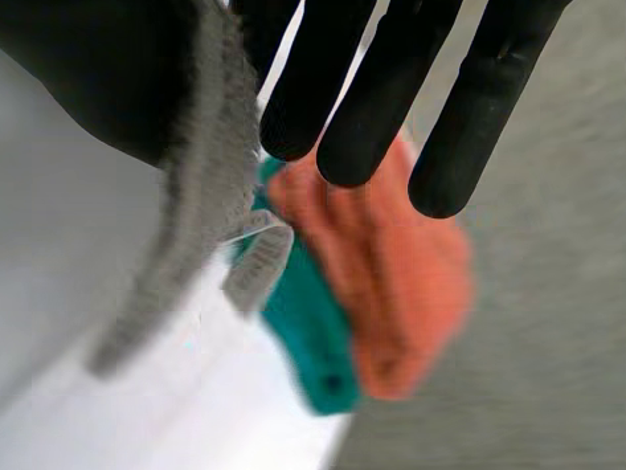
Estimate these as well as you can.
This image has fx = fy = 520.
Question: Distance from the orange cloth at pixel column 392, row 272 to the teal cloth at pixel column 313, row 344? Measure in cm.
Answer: roughly 9.2 cm

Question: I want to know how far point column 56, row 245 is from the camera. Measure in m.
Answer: roughly 0.276 m

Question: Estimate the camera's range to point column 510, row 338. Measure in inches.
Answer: roughly 34.0 in

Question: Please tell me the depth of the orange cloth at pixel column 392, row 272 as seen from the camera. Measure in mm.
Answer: roughly 332 mm

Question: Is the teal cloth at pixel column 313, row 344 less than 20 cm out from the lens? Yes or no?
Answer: no

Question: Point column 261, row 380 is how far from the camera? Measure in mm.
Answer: roughly 372 mm

